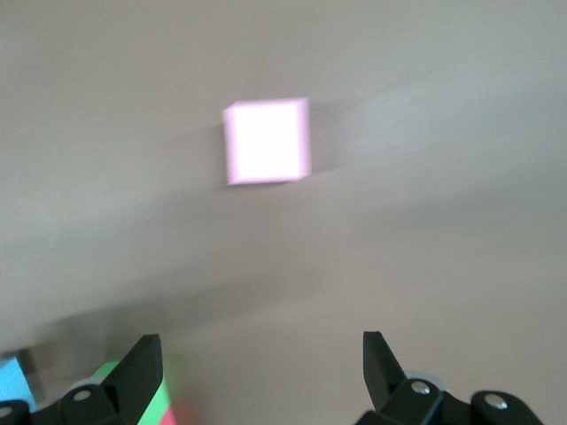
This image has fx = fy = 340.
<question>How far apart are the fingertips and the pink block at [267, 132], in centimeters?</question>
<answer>16.9</answer>
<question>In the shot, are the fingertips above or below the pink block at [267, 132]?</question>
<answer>below</answer>
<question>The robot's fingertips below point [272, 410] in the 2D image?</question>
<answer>no</answer>
